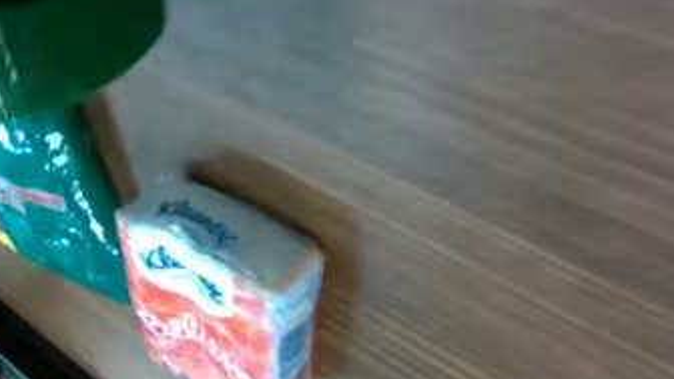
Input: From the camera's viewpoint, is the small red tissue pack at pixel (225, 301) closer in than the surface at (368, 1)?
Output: No.
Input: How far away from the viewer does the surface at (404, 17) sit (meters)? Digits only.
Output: 0.122
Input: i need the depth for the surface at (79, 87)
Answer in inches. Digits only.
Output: 4.5
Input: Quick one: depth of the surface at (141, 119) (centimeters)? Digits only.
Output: 19.0
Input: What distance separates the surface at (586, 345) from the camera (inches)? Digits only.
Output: 5.7
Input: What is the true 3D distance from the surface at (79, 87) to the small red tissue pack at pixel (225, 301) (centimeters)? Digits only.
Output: 7.7
